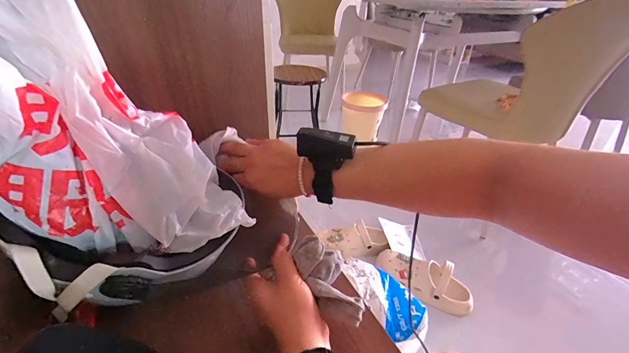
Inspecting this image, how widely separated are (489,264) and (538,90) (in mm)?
685

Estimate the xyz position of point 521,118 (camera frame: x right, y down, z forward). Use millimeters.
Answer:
(887, -248, 1319)

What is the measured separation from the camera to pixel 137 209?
321 mm

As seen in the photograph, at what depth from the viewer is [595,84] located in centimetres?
114.4

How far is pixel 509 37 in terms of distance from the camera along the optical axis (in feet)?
6.157

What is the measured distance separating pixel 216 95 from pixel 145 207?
23.6 cm

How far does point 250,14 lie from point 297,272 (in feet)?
1.220

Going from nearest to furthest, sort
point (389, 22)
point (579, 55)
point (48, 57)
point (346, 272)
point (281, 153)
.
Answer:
1. point (48, 57)
2. point (281, 153)
3. point (346, 272)
4. point (579, 55)
5. point (389, 22)

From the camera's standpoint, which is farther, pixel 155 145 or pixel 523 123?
pixel 523 123

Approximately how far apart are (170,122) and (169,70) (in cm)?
12.7

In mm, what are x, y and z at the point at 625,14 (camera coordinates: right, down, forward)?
(865, -451, 857)

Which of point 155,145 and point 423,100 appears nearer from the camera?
point 155,145

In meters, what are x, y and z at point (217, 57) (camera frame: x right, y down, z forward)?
(-0.146, -0.180, 0.466)

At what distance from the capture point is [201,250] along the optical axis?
0.356 m

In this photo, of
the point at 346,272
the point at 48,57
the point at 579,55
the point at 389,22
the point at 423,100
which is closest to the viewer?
the point at 48,57

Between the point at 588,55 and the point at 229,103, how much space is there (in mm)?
1197

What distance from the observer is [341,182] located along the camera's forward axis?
0.391 meters

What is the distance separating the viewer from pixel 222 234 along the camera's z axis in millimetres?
360

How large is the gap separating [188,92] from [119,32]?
110 mm

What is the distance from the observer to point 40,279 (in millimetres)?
293

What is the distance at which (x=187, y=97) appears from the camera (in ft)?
1.549

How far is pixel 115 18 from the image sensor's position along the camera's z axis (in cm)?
39.1
